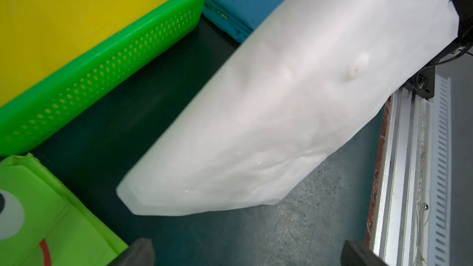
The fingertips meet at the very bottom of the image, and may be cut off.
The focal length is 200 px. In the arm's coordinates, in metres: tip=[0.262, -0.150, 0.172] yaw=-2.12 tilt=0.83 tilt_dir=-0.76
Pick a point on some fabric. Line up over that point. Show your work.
Fabric: at (232, 5)
Spot straight below the gripper: (220, 231)
Error right in the picture ≈ 0.002 m
Error up in the picture ≈ 0.309 m
Picture right, in the arm's axes = (cos(yaw), sin(yaw)) = (cos(-2.12), sin(-2.12)) = (-0.522, -0.853)
Picture up, in the arm's axes = (-sin(yaw), cos(yaw)) = (0.853, -0.522)
Move = error right × picture right + error up × picture up = 0.002 × (-0.522, -0.853) + 0.309 × (0.853, -0.522) = (0.263, -0.163) m
Target = tip + move = (0.262, -0.150) + (0.263, -0.163) = (0.525, -0.313) m
Distance to move = √(0.263² + (-0.163)²) = 0.309 m
Lined up before the move (within 0.02 m)? 0.309 ≥ 0.02, so no
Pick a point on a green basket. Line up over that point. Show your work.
Green basket: at (26, 131)
Spot straight below the gripper: (220, 231)
Error right in the picture ≈ -0.191 m
Error up in the picture ≈ 0.087 m
Picture right, in the arm's axes = (cos(yaw), sin(yaw)) = (cos(-2.12), sin(-2.12)) = (-0.522, -0.853)
Picture up, in the arm's axes = (-sin(yaw), cos(yaw)) = (0.853, -0.522)
Move = error right × picture right + error up × picture up = -0.191 × (-0.522, -0.853) + 0.087 × (0.853, -0.522) = (0.174, 0.118) m
Target = tip + move = (0.262, -0.150) + (0.174, 0.118) = (0.436, -0.032) m
Distance to move = √(0.174² + 0.118²) = 0.210 m
Lined up before the move (within 0.02 m)? 0.210 ≥ 0.02, so no
